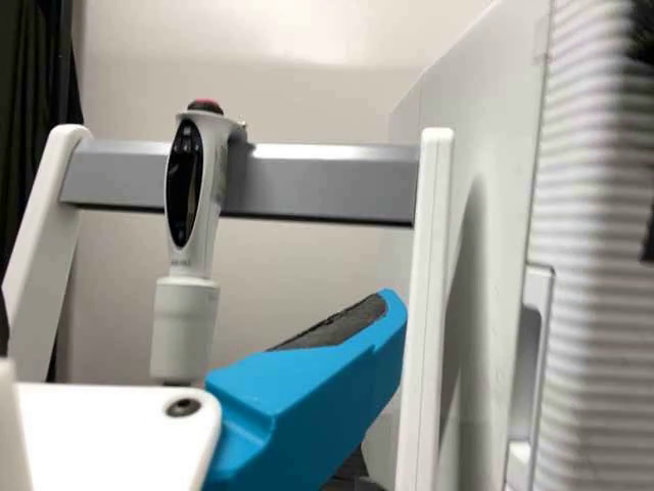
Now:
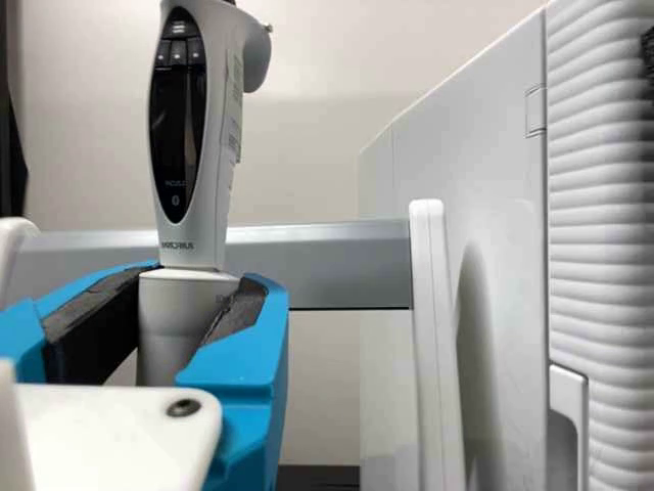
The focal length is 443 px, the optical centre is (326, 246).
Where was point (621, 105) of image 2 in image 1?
[609, 26]
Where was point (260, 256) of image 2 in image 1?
[282, 169]
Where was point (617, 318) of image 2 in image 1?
[585, 215]
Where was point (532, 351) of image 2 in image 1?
[514, 259]
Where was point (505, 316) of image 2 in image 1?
[496, 234]
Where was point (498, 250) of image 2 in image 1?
[497, 175]
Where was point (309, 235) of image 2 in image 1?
[328, 154]
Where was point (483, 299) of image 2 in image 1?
[481, 223]
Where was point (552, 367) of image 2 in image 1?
[528, 269]
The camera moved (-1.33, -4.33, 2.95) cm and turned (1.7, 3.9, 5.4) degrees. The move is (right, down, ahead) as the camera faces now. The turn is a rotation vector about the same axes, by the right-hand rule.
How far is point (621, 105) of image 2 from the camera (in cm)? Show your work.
Match in image 1: (609, 26)
Lens distortion: small
Without the rotation = (609, 26) rotated by (-1.7, -3.9, -5.4) degrees = (545, 27)
Disparity in y = 27 − 105 = -78 px
Pixels from centre = 27 − 246 = -219 px
Depth = (focal length × move down − pixels from centre × move ahead) ÷ disparity = (443 × (-4.33) − (-219) × 2.95) ÷ (-78) = (-1918.19 − (-646.05)) ÷ (-78) = -1272.14 ÷ (-78) = 16.3 cm
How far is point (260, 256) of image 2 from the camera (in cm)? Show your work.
Match in image 1: (282, 169)
Lens distortion: small
Without the rotation = (282, 169) rotated by (-1.7, -3.9, -5.4) degrees = (245, 188)
Disparity in y = 188 − 256 = -68 px
Pixels from centre = 188 − 246 = -58 px
Depth = (focal length × move down − pixels from centre × move ahead) ÷ disparity = (443 × (-4.33) − (-58) × 2.95) ÷ (-68) = (-1918.19 − (-171.1)) ÷ (-68) = -1747.09 ÷ (-68) = 25.7 cm
